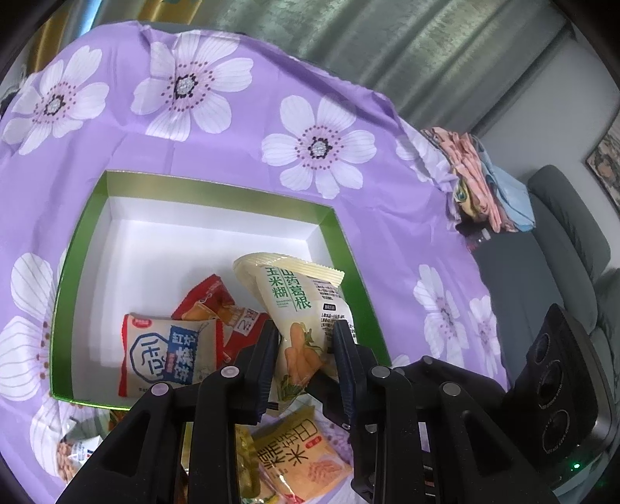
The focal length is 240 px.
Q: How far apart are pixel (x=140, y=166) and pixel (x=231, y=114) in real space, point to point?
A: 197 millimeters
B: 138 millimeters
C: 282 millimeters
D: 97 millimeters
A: A
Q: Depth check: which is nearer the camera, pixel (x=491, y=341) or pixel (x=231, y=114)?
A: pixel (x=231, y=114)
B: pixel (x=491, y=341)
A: A
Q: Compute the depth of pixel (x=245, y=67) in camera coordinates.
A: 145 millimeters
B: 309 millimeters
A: B
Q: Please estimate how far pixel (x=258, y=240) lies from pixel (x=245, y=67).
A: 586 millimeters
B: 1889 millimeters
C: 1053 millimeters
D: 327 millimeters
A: D
